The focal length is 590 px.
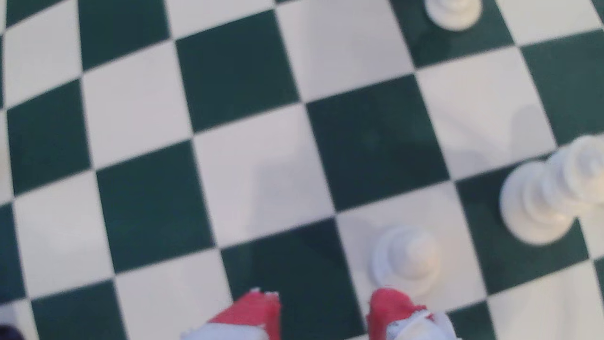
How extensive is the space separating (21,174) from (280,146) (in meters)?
0.096

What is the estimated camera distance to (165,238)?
0.176 meters

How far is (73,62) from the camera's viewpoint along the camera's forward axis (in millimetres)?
197

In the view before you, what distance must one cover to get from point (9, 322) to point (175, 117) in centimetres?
9.5

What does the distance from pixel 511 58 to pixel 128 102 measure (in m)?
0.128

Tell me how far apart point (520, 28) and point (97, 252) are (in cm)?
15.9

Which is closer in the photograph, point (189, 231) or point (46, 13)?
point (189, 231)

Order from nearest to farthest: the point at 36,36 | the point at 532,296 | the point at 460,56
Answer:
the point at 532,296 < the point at 460,56 < the point at 36,36

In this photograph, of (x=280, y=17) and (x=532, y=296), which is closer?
(x=532, y=296)

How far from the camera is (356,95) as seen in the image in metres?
0.180

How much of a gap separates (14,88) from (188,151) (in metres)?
0.082

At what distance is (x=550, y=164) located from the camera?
5.03 inches

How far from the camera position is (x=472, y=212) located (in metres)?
0.167

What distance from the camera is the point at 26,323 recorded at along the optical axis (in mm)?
175

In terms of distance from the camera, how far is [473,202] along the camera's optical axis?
0.550 feet

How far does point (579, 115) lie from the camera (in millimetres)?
170

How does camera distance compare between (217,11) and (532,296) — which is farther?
(217,11)

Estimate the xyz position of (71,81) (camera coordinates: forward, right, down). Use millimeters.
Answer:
(195, -84, -33)

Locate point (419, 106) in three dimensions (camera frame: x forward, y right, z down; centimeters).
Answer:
(17.7, 3.6, -2.0)

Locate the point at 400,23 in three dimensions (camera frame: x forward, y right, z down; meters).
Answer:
(0.185, 0.032, -0.049)

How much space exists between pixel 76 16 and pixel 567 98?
0.590 feet

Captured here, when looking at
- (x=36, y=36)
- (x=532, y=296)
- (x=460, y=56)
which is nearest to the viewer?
(x=532, y=296)

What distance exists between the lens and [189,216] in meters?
0.177
